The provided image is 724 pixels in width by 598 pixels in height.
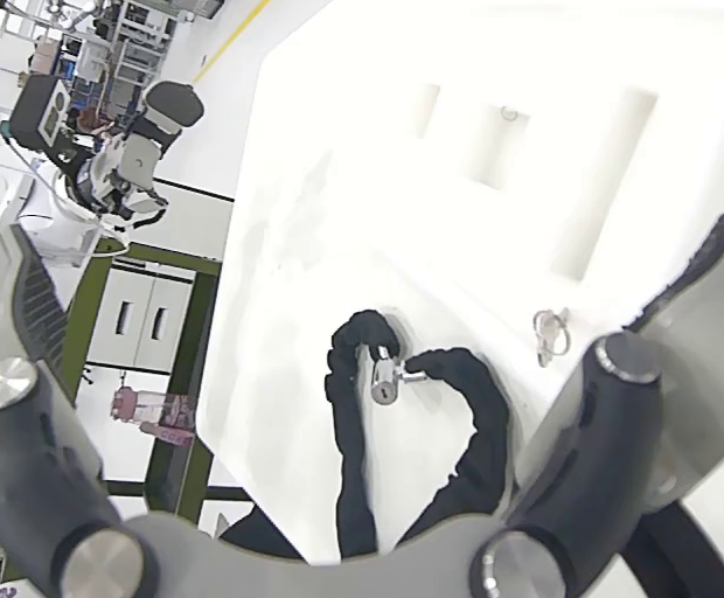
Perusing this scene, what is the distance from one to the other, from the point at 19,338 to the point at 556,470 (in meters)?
0.08

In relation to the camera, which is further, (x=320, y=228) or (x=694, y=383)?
(x=320, y=228)

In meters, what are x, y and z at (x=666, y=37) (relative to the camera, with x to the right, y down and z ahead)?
(0.134, -0.113, 0.230)

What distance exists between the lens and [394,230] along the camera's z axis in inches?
15.94

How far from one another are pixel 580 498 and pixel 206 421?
794 millimetres

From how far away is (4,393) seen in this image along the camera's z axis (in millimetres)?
77

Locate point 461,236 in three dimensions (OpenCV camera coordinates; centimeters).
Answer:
(5.9, -3.8, 34.7)

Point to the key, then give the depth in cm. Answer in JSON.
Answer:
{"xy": [550, 333], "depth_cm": 28.1}

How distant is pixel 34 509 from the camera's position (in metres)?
0.07

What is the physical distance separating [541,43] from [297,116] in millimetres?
458

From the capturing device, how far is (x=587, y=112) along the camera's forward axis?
0.27 metres

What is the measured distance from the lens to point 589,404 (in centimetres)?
7.7

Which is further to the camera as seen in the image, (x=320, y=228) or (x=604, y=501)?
(x=320, y=228)

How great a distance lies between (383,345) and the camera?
1.412 ft

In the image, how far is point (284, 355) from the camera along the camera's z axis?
626 millimetres

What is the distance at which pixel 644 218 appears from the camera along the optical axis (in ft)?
0.78

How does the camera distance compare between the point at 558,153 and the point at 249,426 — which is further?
the point at 249,426

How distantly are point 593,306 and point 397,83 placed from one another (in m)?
0.26
